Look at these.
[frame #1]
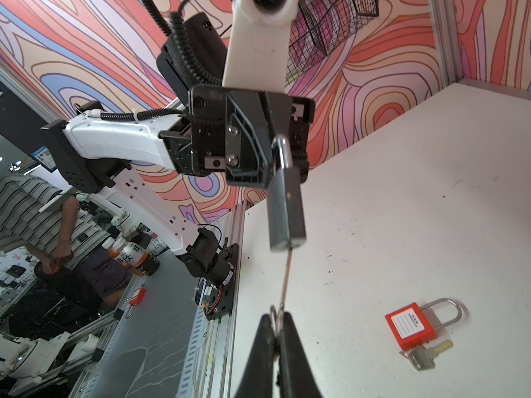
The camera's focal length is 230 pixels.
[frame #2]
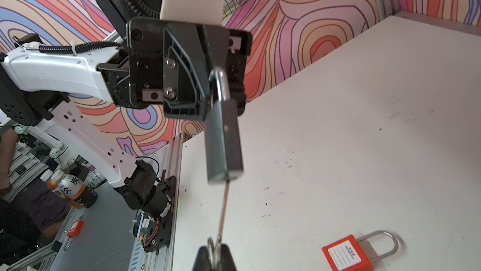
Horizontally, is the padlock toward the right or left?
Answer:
right
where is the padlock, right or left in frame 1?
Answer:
right
